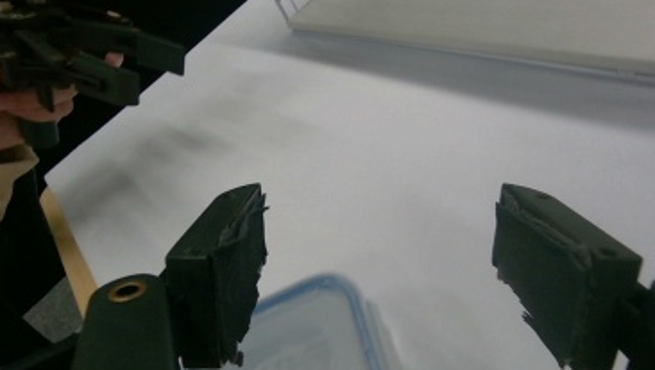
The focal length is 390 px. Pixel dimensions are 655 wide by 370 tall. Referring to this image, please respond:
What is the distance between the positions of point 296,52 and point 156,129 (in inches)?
7.02

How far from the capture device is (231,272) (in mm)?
77

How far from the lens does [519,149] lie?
225 millimetres

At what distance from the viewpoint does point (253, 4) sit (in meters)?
0.546

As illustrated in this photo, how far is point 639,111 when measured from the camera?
20.4 centimetres

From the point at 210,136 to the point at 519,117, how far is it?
0.919 ft

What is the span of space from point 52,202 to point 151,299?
0.474m

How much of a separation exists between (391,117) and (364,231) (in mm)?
98

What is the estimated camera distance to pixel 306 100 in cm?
35.5

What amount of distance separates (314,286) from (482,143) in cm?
13.7

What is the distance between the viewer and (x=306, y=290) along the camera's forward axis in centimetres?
23.5

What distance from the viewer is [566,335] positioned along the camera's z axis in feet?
0.231

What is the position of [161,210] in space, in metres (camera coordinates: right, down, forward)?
(-0.145, 0.022, 0.350)

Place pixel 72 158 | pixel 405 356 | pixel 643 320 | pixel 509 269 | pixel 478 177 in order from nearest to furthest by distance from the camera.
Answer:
pixel 643 320, pixel 509 269, pixel 405 356, pixel 478 177, pixel 72 158

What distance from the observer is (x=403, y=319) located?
19.8 cm

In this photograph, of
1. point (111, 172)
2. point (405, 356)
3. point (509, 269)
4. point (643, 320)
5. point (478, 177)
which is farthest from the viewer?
point (111, 172)

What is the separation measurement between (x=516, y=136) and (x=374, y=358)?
15.3 centimetres

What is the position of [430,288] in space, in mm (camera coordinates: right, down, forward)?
(54, 54, 201)

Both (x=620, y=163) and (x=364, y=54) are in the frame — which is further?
(x=364, y=54)

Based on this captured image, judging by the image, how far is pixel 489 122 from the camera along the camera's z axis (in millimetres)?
247

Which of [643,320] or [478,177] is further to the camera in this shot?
[478,177]

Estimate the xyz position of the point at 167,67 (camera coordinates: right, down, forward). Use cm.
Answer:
(-12.9, -9.5, 32.0)

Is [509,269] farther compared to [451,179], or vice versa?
[451,179]
